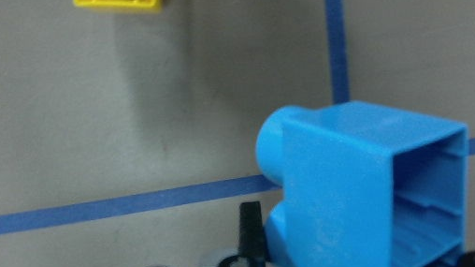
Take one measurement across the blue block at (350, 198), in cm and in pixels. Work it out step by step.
Real size ≈ 4.7 cm
Opposite edges: (284, 198), (465, 198)
Size in the image = 465 - 284 = 181 px
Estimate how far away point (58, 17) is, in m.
0.227
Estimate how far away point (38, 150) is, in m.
0.232
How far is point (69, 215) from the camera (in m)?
0.237
